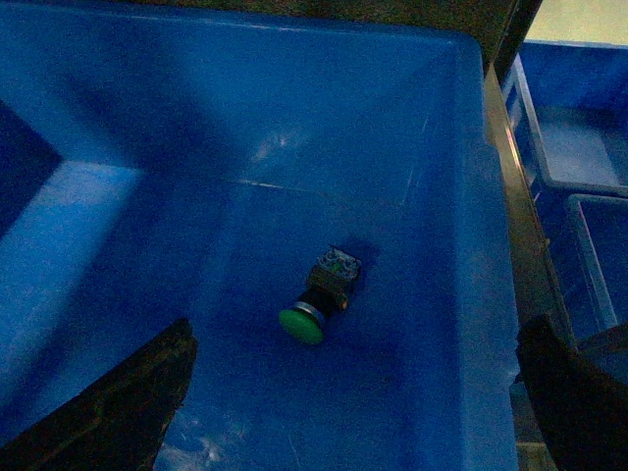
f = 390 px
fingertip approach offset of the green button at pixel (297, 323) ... 14.7 centimetres
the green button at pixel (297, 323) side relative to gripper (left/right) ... left
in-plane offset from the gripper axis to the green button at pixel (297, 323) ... 2.8 centimetres to the left, then 12.9 centimetres down
